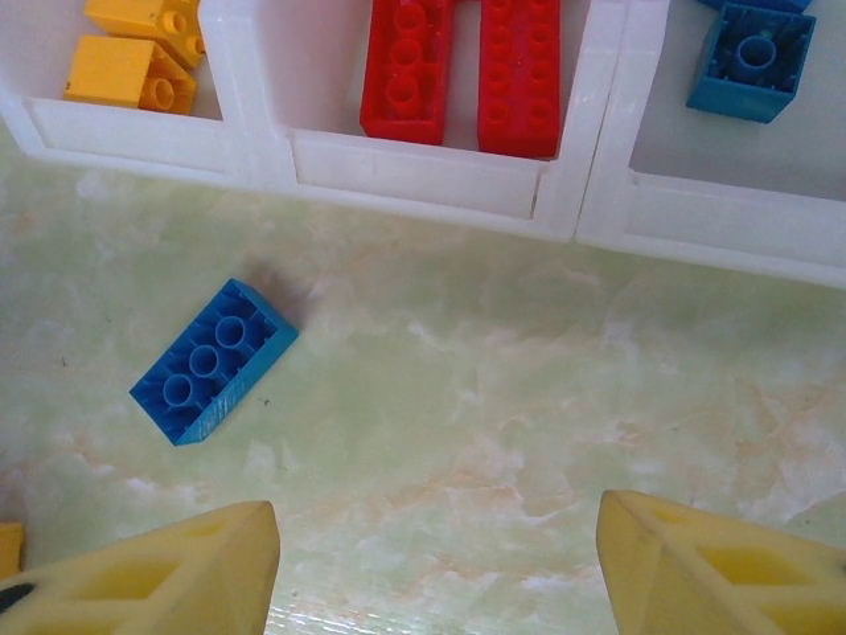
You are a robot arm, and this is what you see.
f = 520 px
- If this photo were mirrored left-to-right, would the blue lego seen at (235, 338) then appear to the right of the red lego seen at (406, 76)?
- Yes.
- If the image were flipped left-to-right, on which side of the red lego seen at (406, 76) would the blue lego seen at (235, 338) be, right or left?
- Right.
